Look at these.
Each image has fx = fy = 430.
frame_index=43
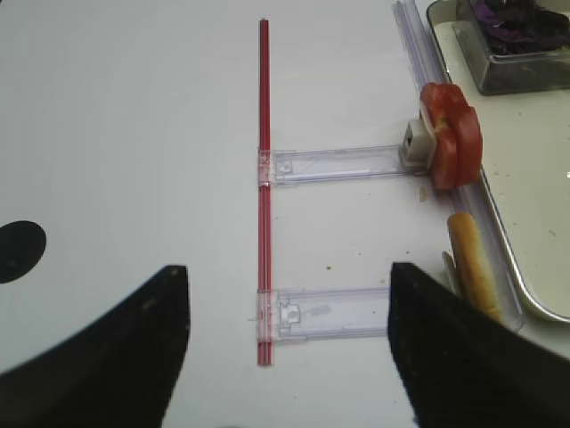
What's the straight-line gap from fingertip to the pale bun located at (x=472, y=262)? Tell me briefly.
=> 6.8 inches.
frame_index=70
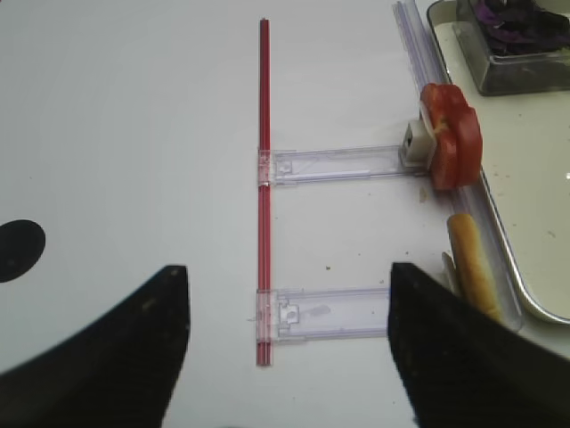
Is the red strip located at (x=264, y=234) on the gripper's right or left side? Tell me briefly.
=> Looks like left.
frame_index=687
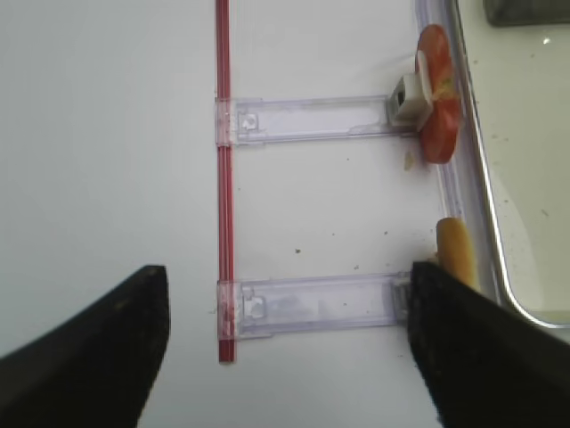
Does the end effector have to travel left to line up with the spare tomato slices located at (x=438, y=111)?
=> No.
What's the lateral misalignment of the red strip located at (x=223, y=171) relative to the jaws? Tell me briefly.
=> Looks like 1.8 inches to the left.
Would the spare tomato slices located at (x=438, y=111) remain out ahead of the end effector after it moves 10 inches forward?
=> No.
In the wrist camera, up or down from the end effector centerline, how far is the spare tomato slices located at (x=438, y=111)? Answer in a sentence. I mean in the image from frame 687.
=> Moving 0.7 inches up aligns it.
